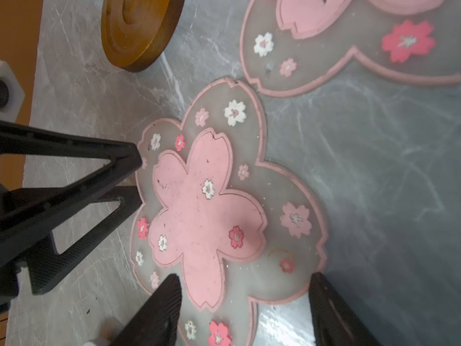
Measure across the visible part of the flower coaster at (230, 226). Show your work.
Real size ~ 14.1 cm
Opposite edges: (153, 122), (273, 303)
Size in pixels = sqrt((273 - 153)**2 + (303 - 122)**2) = 217 px
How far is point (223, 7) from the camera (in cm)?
13.7
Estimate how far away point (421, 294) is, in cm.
7.7
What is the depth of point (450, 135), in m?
0.075
